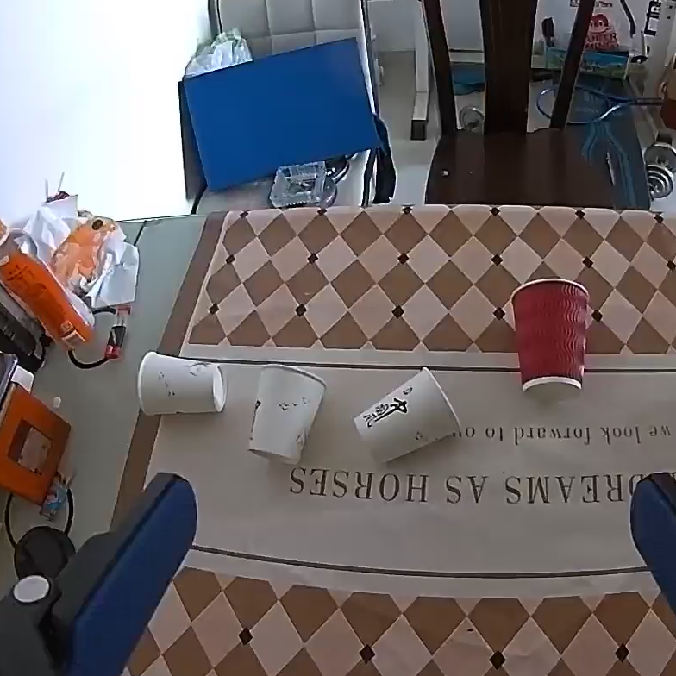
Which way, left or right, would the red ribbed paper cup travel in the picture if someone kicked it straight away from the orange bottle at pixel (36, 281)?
Right
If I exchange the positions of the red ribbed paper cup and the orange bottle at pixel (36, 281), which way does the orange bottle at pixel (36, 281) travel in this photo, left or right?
Right
